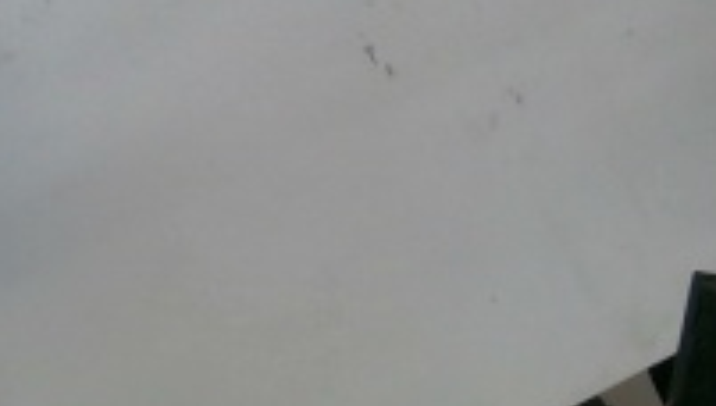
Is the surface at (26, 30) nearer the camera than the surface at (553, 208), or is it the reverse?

the surface at (26, 30)

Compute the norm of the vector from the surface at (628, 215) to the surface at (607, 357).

0.06m

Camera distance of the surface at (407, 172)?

0.31m

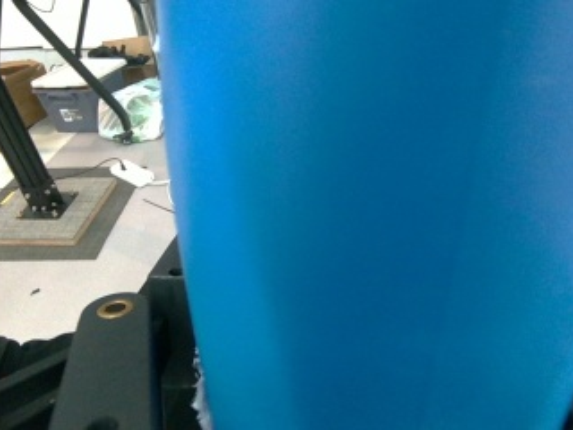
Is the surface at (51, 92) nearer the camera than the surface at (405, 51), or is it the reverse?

the surface at (405, 51)

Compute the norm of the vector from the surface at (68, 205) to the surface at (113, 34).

1.88m

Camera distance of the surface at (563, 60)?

0.04m

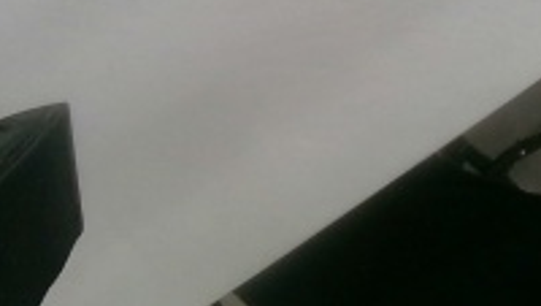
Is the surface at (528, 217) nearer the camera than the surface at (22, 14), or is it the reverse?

the surface at (22, 14)

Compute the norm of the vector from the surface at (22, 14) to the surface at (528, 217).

0.29m

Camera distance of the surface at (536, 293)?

0.32m

